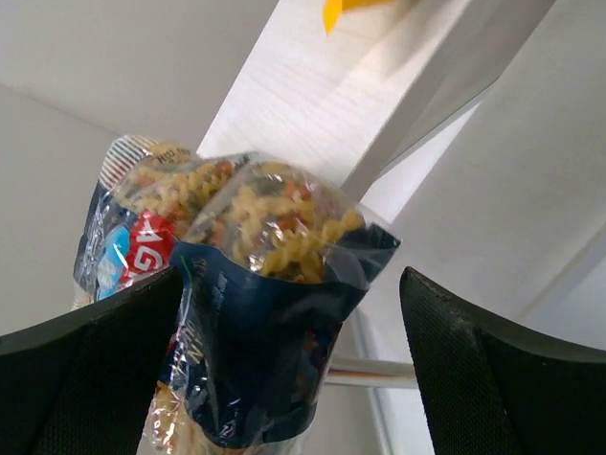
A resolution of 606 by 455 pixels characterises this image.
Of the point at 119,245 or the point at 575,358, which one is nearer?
the point at 575,358

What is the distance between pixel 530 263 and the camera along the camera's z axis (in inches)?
14.53

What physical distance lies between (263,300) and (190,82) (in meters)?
0.431

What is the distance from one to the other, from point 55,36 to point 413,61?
1.403 ft

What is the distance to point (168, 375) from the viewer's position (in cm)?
14.3

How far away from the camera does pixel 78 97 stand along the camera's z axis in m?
0.471

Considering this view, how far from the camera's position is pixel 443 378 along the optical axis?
0.100m

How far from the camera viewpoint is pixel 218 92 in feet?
1.612

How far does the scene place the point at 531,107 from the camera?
1.371 ft

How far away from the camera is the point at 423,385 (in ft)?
0.381

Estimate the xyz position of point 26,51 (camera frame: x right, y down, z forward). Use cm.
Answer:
(-31.4, -20.0, 42.4)

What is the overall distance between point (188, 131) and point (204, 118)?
3.4 centimetres

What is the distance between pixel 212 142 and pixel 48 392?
0.276m

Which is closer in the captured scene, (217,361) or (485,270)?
(217,361)

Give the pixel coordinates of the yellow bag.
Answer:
(332, 7)

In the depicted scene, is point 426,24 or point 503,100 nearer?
point 426,24

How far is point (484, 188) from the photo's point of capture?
1.410 ft

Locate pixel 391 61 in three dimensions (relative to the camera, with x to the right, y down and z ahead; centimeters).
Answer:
(4.3, -8.2, 18.5)
